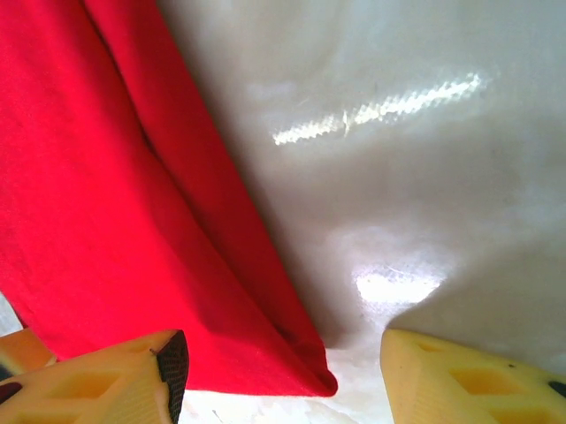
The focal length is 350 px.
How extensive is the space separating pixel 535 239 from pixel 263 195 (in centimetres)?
6.0

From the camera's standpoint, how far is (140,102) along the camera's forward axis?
8.6 cm

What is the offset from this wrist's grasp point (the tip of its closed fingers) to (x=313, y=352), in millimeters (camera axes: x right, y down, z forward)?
(8, 4, 6)

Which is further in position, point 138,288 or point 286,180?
point 138,288

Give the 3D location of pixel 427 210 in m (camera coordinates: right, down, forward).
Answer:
(0.030, -0.001, 0.071)

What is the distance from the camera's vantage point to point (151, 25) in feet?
0.267

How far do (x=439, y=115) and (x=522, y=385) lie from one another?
0.052 meters

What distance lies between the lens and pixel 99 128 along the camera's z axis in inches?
3.73

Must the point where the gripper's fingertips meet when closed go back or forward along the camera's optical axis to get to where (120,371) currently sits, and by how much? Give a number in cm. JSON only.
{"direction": "back", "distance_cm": 2.4}

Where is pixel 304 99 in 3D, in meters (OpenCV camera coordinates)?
(0.005, -0.025, 0.075)

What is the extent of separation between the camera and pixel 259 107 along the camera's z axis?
82 millimetres

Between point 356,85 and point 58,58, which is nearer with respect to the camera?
point 356,85

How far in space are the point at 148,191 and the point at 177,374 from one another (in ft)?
0.160

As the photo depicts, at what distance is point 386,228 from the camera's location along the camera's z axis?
3.06 inches

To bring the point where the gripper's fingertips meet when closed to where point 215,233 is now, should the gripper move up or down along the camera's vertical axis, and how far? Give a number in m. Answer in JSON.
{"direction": "up", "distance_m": 0.030}

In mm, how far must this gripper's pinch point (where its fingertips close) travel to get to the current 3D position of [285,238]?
29

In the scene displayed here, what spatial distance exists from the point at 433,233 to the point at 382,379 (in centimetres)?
5.0

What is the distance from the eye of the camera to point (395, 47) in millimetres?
62

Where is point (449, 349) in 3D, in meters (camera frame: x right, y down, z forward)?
(0.037, 0.030, 0.077)

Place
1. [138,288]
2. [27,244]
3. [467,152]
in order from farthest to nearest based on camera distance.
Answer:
[27,244]
[138,288]
[467,152]

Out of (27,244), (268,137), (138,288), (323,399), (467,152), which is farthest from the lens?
(27,244)

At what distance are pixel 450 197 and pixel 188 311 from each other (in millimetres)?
86

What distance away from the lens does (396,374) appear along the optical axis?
85 millimetres

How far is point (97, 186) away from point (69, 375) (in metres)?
0.072

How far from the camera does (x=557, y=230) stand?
2.37 inches

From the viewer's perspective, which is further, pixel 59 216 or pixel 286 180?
pixel 59 216

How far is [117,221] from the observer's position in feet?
0.407
